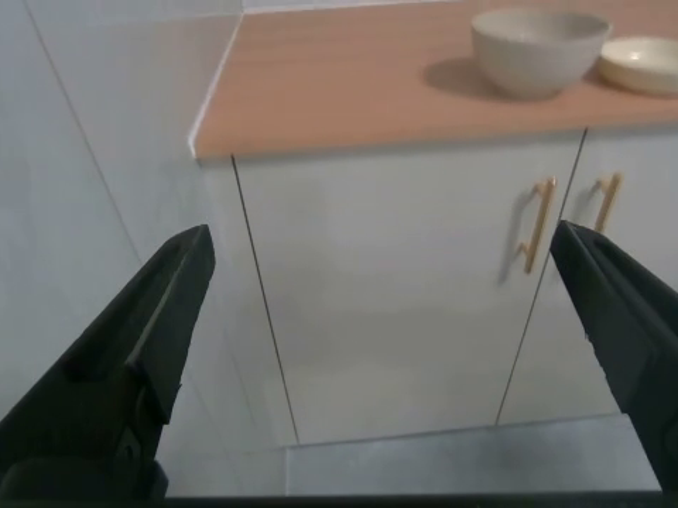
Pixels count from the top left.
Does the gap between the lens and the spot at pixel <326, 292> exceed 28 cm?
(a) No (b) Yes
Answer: b
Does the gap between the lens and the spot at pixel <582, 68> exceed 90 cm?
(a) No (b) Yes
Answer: a
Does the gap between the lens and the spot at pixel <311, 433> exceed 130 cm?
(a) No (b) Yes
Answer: a
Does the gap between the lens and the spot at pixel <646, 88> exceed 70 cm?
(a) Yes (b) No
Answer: b
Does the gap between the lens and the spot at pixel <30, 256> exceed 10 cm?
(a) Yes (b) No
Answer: a
